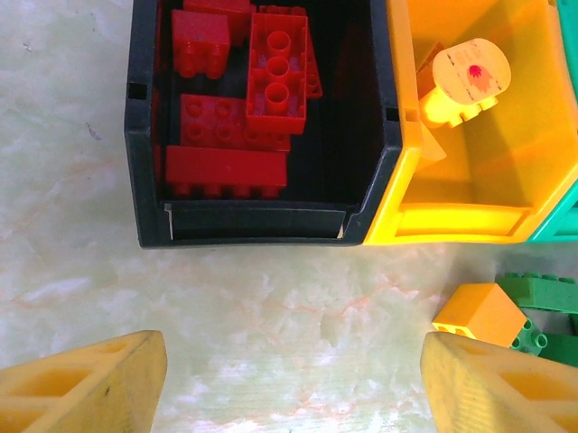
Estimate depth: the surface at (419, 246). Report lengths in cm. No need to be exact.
25
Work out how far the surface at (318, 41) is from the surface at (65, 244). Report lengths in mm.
206
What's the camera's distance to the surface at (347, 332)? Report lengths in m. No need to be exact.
0.22
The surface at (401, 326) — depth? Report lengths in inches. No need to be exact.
9
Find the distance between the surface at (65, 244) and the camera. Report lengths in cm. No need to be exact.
19
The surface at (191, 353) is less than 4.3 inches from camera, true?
no
